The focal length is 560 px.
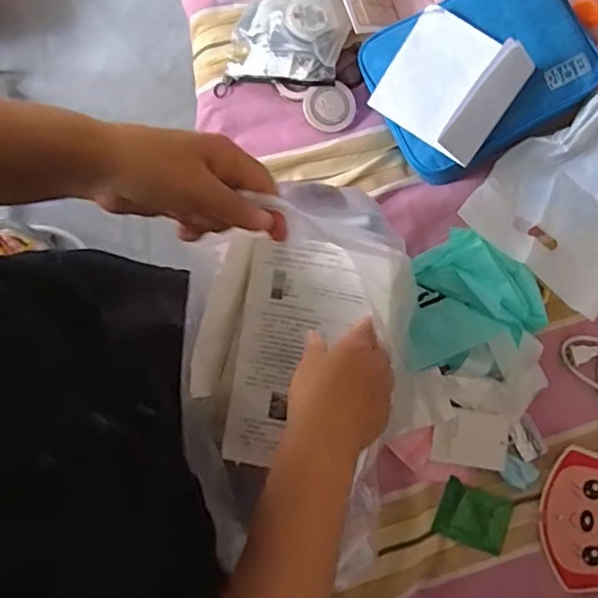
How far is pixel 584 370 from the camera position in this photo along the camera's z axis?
66.6 centimetres

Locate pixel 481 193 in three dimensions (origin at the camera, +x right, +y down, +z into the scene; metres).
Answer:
(0.228, -0.131, 0.656)

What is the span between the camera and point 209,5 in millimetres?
750

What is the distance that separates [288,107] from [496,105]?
10.88 inches

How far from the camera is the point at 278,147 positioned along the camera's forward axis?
729mm

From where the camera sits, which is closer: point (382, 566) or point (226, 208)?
point (226, 208)

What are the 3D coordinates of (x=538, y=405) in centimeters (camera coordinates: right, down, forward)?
(29.8, 12.9, 67.6)

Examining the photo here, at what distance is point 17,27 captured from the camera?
132.4 centimetres

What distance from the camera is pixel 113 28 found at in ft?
4.244

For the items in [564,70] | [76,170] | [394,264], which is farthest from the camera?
[564,70]

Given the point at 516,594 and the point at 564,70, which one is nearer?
the point at 564,70

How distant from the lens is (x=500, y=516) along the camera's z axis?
2.222ft

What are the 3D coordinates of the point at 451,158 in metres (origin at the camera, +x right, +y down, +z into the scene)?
(0.179, -0.165, 0.616)

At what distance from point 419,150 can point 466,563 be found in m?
0.490

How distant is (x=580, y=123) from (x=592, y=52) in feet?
0.273

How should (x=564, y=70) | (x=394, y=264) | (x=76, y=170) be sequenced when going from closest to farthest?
1. (x=76, y=170)
2. (x=394, y=264)
3. (x=564, y=70)

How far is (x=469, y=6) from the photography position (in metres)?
0.584

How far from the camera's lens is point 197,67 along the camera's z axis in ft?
2.458

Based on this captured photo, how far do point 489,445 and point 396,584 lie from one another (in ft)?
0.626

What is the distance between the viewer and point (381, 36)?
63.1 centimetres

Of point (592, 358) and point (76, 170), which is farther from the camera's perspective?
point (592, 358)

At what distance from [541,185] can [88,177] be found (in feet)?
1.763

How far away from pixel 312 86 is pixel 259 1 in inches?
5.20
